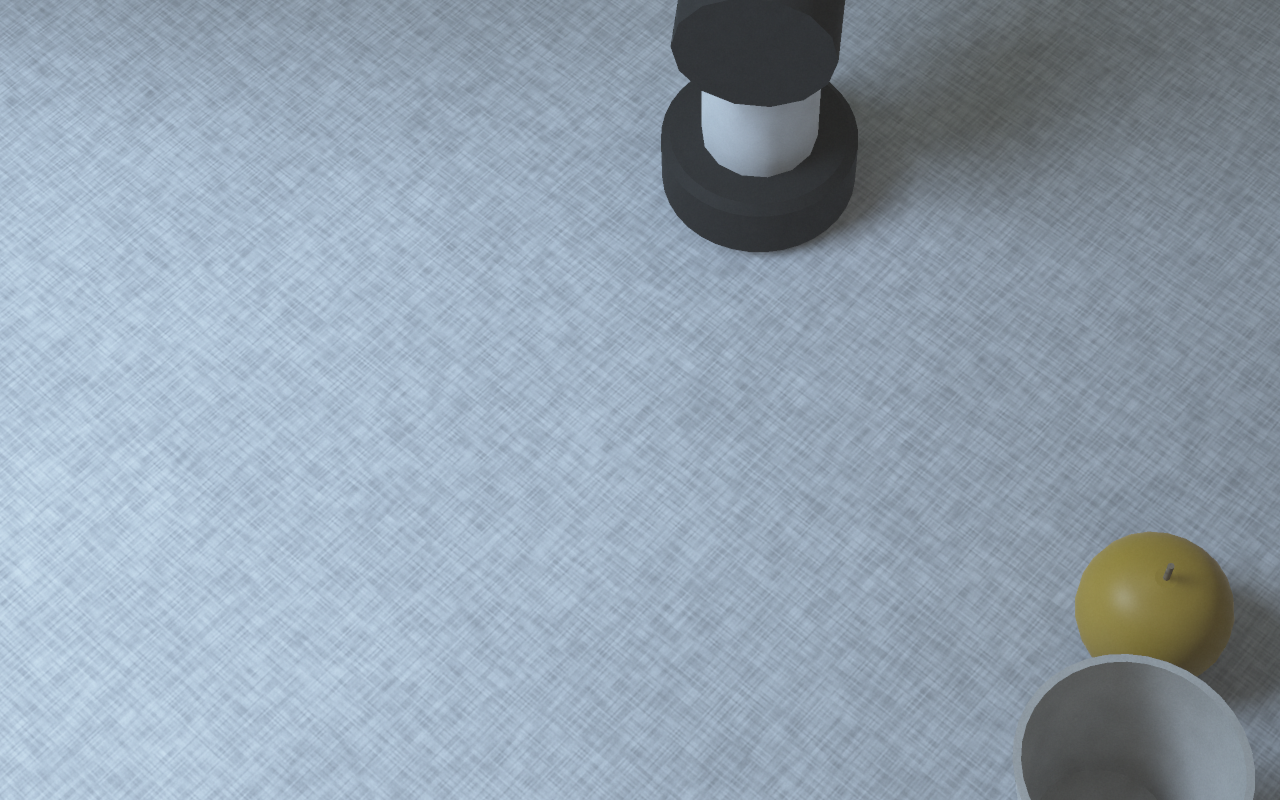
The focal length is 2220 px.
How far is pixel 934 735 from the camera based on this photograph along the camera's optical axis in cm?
86.9

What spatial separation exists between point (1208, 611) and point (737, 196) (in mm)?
270

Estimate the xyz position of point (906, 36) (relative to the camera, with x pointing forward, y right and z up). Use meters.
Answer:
(1.047, 0.125, 0.171)

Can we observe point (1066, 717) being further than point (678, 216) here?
No

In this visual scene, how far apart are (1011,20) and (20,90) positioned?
1.535 feet

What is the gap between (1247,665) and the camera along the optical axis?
2.887 feet

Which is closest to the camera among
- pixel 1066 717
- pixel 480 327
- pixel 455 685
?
pixel 1066 717

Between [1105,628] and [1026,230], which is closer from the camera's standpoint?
[1105,628]

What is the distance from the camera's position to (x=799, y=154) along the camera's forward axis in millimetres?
962

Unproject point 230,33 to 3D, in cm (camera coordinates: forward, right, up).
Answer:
(106.0, -19.5, 17.5)

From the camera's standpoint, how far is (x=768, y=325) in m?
0.967

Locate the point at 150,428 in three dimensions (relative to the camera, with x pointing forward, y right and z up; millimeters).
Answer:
(950, -209, -12)

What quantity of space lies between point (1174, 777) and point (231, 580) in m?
0.382

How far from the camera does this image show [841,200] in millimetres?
981

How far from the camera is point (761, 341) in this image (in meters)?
0.963

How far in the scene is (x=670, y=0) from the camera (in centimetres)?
106.2

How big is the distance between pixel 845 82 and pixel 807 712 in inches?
12.41

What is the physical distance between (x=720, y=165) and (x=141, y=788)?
0.357 metres

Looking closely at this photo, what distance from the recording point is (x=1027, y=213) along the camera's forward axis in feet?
3.259

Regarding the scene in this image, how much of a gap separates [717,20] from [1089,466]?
0.244 m

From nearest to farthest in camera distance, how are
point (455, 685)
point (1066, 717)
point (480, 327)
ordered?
point (1066, 717)
point (455, 685)
point (480, 327)

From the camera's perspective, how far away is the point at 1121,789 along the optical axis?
2.792ft
